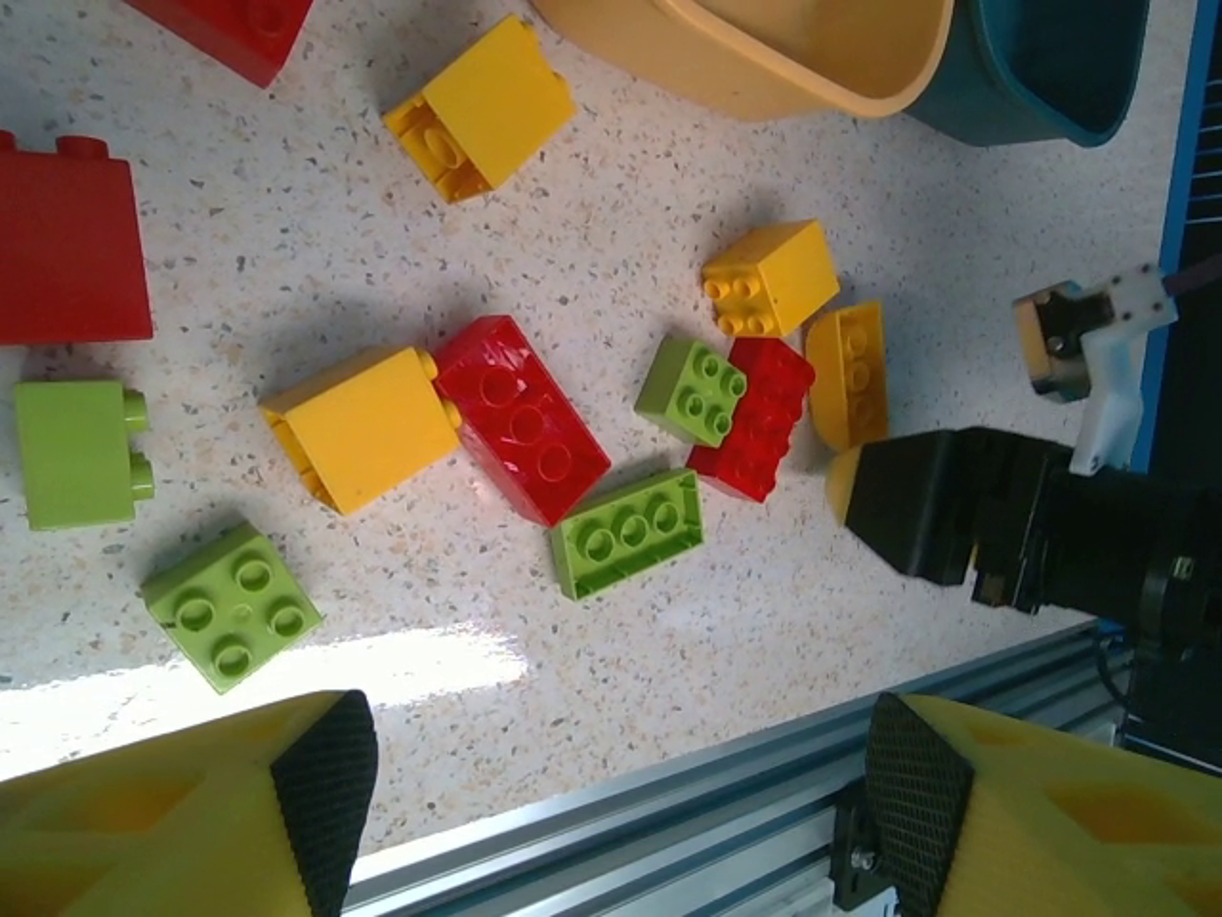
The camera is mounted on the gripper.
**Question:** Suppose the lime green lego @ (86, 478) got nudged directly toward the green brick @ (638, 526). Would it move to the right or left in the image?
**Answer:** Right

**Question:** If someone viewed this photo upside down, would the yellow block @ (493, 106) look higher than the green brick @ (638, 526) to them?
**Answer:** No

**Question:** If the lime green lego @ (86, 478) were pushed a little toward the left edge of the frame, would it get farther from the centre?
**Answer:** Yes

